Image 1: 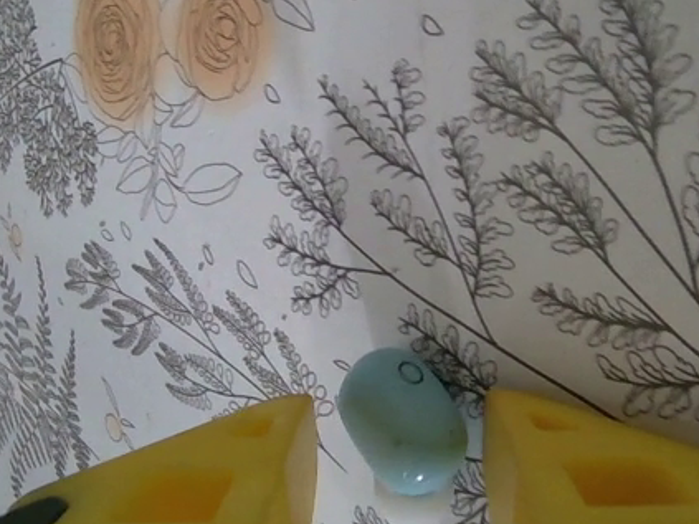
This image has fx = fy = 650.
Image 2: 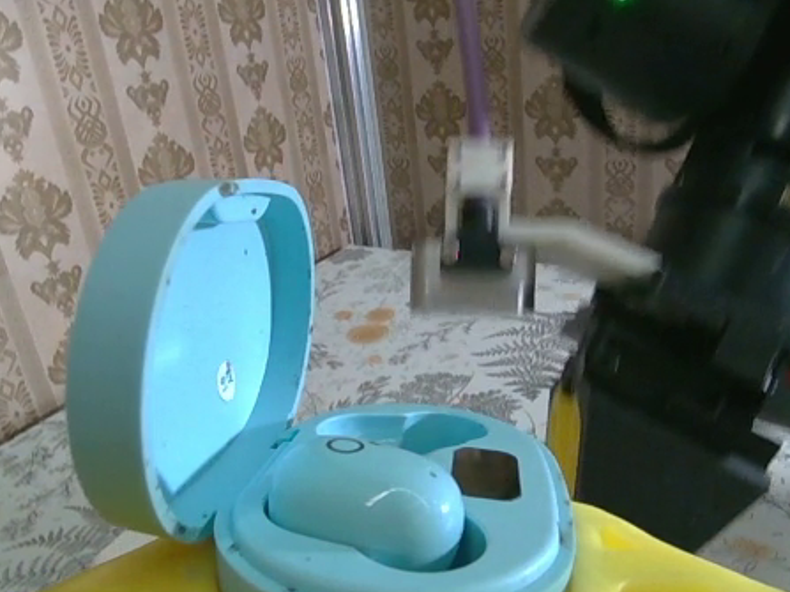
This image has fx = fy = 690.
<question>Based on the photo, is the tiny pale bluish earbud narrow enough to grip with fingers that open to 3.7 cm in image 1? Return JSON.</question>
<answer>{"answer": true}</answer>
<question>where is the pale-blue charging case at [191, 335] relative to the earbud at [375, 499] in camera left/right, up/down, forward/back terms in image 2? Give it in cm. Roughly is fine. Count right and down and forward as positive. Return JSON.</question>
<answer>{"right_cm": -2, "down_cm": -2, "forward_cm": 2}</answer>
